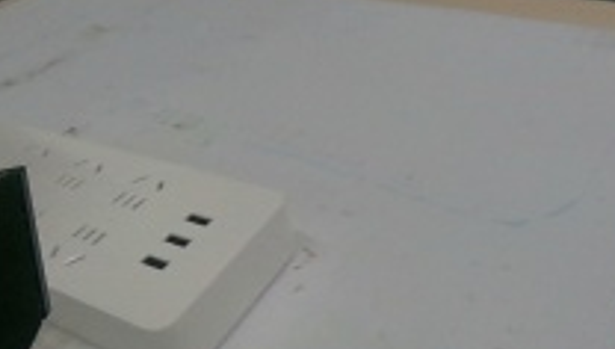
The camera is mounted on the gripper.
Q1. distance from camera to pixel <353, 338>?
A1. About 24.5 centimeters

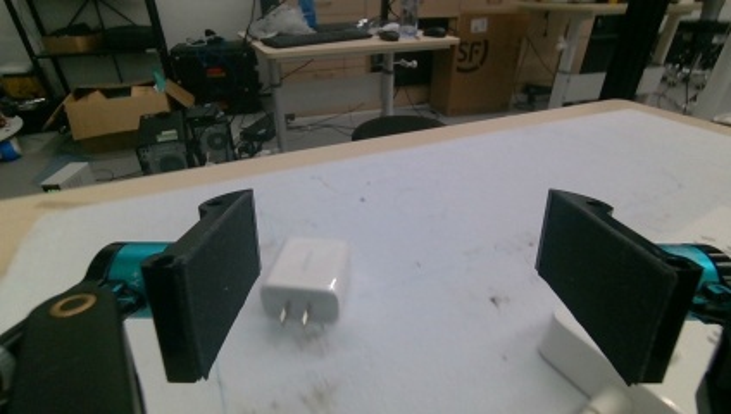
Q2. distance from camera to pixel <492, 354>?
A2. About 21.0 centimeters

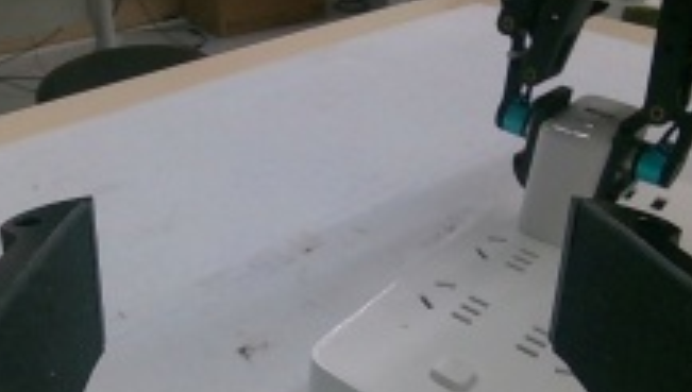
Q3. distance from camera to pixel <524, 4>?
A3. About 28.3 centimeters

